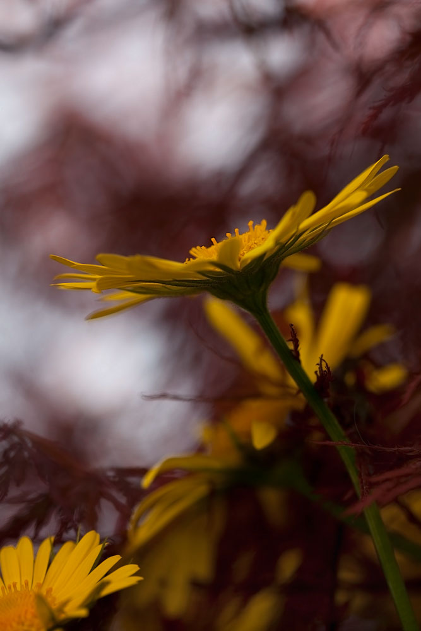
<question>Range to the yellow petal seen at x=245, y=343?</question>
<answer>It's about 164 mm away.</answer>
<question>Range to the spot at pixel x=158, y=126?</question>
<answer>It's about 208 mm away.</answer>
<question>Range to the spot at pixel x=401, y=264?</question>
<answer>It's about 162 mm away.</answer>
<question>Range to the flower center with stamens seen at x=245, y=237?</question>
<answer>It's about 126 mm away.</answer>
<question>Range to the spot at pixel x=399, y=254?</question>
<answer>It's about 164 mm away.</answer>
